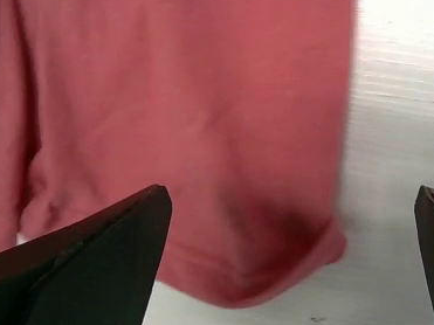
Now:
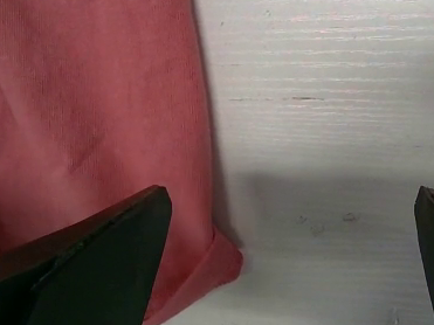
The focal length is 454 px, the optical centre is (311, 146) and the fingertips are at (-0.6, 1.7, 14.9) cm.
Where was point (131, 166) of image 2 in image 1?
[262, 134]
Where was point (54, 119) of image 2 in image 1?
[199, 75]
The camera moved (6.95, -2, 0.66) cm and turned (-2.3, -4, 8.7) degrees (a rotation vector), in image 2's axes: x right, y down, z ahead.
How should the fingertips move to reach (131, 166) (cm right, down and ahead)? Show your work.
Same point in image 1: (262, 134)
Lens distortion: small
Without the rotation = (262, 134) rotated by (2.3, 4, -8.7) degrees = (291, 121)
Disparity in x = 291 - 131 = 160 px
Pixels from centre = 291 - 311 = -20 px
Depth = (focal length * move right - pixels from centre * move ahead) / disparity = (454 * 6.95 - (-20) * 0.66) / 160 = (3155.3 - (-13.2)) / 160 = 3168.5 / 160 = 19.8 cm
Right of the camera = (x - centre x) * depth / focal length = (131 - 311) * 19.8 / 454 = -7.9 cm
Down from the camera = (y - centre y) * depth / focal length = (166 - 146) * 19.8 / 454 = 0.9 cm
Offset = (right, down, depth) - fingertips = (-7.9, 0.9, 19.8) - (-0.6, 1.7, 14.9) = (-7.3, -0.8, 4.9) cm
Is that point where the fingertips would close? no
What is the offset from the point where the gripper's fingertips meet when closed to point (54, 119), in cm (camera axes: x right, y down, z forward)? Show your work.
Same point in image 1: (199, 75)
Lens distortion: small
Without the rotation = (199, 75) rotated by (2.3, 4, -8.7) degrees = (221, 73)
Disparity in x = 221 - 54 = 167 px
Pixels from centre = 221 - 311 = -90 px
Depth = (focal length * move right - pixels from centre * move ahead) / disparity = (454 * 6.95 - (-90) * 0.66) / 167 = (3155.3 - (-59.4)) / 167 = 3214.7 / 167 = 19.2 cm
Right of the camera ≈ -11.0 cm
Down from the camera ≈ -1.1 cm
Offset = (right, down, depth) - fingertips = (-11.0, -1.1, 19.2) - (-0.6, 1.7, 14.9) = (-10.4, -2.8, 4.3) cm
Is that point where the fingertips would close? no
